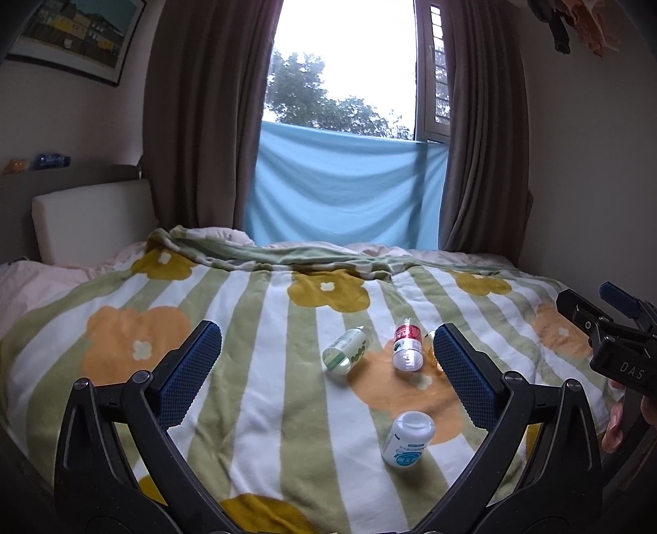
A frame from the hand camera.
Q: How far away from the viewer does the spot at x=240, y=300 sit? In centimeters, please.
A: 63.0 cm
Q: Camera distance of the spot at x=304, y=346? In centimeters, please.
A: 51.9 cm
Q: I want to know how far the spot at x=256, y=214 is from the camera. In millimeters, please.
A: 1277 mm
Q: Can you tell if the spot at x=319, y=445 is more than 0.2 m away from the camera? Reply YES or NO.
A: YES
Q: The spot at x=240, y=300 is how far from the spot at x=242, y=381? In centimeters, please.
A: 27.1 cm
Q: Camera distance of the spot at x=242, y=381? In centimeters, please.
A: 39.2 cm
